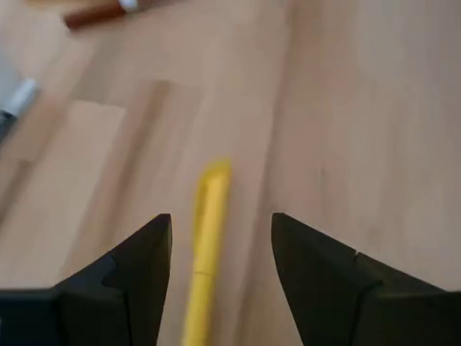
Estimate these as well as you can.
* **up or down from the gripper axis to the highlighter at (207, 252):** Down.
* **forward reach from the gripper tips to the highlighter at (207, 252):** 3.1 centimeters.
